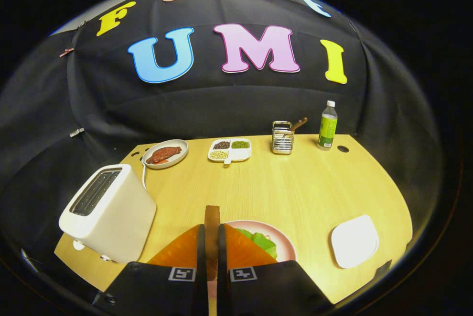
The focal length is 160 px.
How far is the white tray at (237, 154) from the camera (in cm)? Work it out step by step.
Physical size ≈ 15.4 cm
Edges: (209, 151), (251, 151)
Size in pixels = 251 − 209 = 42 px
Distance from the camera = focal length × physical size / size in pixels = 160 × 15.4 / 42 = 58.7 cm
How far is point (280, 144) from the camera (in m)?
0.507
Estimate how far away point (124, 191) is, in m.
0.253
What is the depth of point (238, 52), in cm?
46.9
